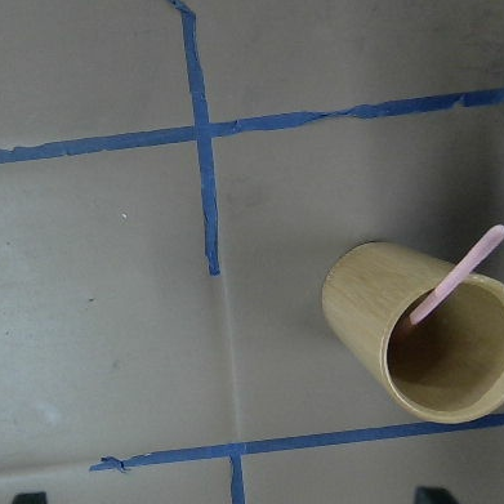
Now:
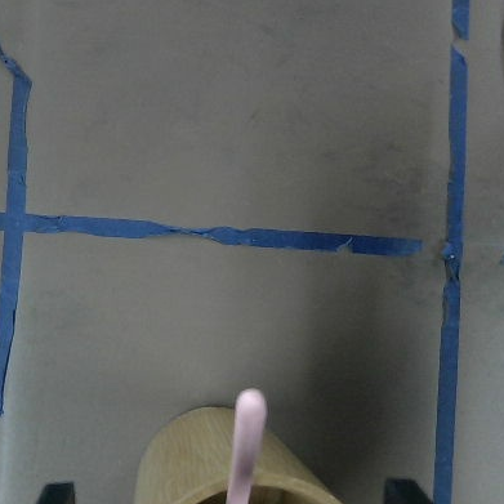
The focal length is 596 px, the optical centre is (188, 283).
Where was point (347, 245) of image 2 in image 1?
[460, 101]
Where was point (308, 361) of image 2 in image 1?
[437, 197]
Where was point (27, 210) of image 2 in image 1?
[211, 120]
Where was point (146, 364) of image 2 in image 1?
[317, 220]
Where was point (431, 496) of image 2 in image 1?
out of view
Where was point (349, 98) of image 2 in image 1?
out of view
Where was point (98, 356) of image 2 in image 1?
[281, 220]
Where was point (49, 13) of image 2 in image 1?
out of view
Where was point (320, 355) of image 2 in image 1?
[446, 191]
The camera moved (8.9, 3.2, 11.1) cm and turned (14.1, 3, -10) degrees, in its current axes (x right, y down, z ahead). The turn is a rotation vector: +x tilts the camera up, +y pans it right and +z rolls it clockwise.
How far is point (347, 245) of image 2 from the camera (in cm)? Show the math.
Match in image 1: (460, 101)
Lens distortion: small
With the camera's turn undone = (460, 101) rotated by (-14.1, -3, 10) degrees = (428, 298)
Parallax in x = 428 - 347 = 81 px
Pixels from centre = 428 - 188 = 240 px
Depth = (focal length × move right - pixels from centre × move ahead) / parallax = (596 × 8.9 - 240 × 11.1) / 81 = (5304.4 - 2664) / 81 = 2640.4 / 81 = 32.6 cm
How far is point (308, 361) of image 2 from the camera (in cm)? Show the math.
Match in image 1: (437, 197)
Lens distortion: small
With the camera's turn undone = (437, 197) rotated by (-14.1, -3, 10) degrees = (400, 385)
Parallax in x = 400 - 308 = 92 px
Pixels from centre = 400 - 188 = 212 px
Depth = (focal length × move right - pixels from centre × move ahead) / parallax = (596 × 8.9 - 212 × 11.1) / 92 = (5304.4 - 2353.2) / 92 = 2951.2 / 92 = 32.1 cm
